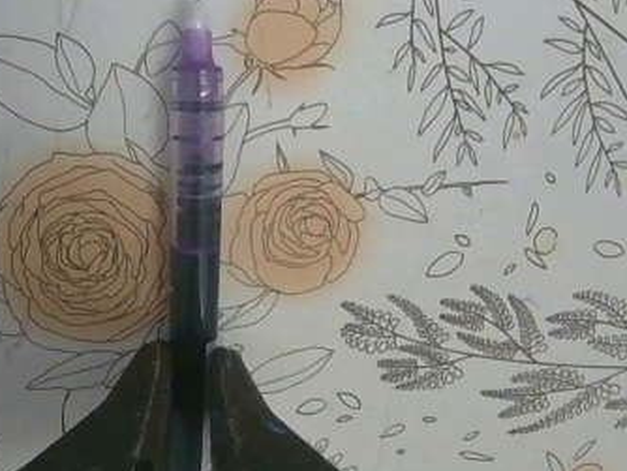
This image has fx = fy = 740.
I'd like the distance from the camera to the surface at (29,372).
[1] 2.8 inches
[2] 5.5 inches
[2]
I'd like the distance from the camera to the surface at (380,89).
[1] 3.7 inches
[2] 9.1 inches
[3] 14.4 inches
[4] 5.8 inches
[4]
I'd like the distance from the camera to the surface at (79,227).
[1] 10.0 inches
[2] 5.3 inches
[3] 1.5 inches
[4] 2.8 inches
[2]
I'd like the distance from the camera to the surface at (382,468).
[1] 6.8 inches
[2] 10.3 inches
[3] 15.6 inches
[1]
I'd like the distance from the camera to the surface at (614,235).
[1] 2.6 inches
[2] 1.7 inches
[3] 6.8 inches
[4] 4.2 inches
[3]
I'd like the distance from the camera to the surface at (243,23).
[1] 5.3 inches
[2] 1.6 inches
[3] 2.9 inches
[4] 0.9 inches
[1]
